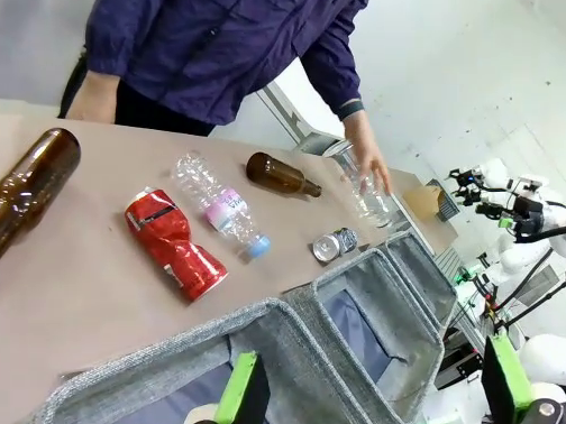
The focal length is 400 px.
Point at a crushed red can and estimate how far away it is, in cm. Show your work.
Location: (156, 222)
Edges: (153, 259), (189, 230)
Span in the image = √((189 - 153)² + (259 - 230)²) = 46 px
True span ≈ 5.0 cm
Depth = focal length × true span / span in the image = 400 × 5.0 / 46 = 43.5 cm
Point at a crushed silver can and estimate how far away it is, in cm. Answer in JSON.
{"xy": [329, 247], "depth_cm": 73.2}
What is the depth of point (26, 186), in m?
0.281
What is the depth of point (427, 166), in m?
3.797
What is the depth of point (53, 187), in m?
0.314
